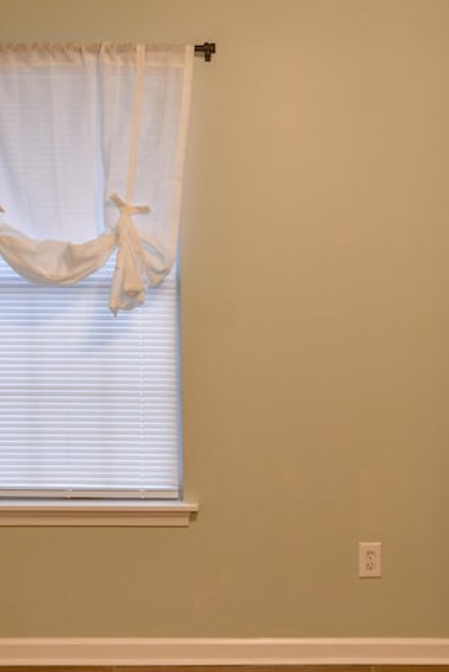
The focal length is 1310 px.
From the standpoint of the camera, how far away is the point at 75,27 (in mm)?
4742

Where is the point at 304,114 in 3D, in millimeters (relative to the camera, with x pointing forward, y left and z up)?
(4734, -286, 794)

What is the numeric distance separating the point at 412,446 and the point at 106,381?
1157 mm

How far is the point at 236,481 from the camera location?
4811mm

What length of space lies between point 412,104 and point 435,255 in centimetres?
55

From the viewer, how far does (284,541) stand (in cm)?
483

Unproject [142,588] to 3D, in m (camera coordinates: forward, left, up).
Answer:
(4.83, 0.31, -0.94)

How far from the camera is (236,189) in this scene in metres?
4.75

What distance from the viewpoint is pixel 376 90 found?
15.5 feet

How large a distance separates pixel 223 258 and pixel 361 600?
53.9 inches

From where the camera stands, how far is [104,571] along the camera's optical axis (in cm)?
483

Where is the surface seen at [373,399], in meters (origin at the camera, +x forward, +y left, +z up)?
(4.80, -0.55, -0.23)

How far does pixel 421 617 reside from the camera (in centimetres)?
484

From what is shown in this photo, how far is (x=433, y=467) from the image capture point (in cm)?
481

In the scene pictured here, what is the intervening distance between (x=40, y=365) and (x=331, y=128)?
137cm

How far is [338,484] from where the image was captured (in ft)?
15.8

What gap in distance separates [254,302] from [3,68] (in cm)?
122

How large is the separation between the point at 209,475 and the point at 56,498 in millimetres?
582
